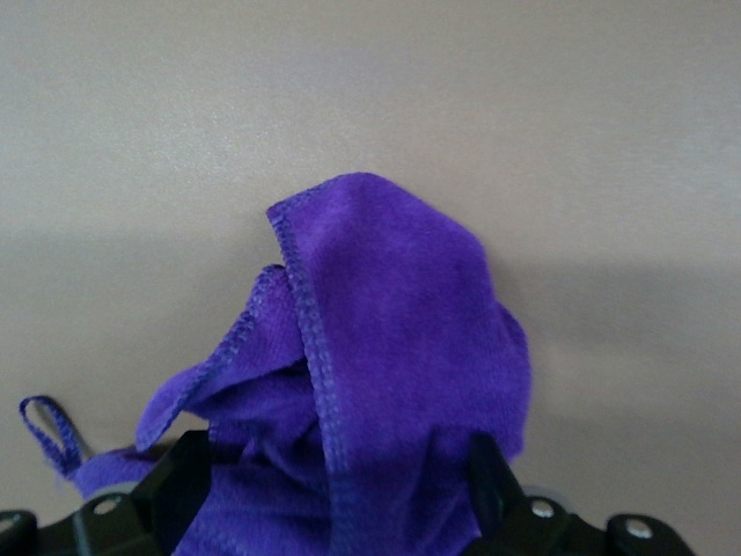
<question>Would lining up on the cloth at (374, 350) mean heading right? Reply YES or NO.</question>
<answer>YES.</answer>
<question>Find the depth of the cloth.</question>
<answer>About 140 mm.</answer>
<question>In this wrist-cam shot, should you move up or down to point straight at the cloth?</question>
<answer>Up.</answer>
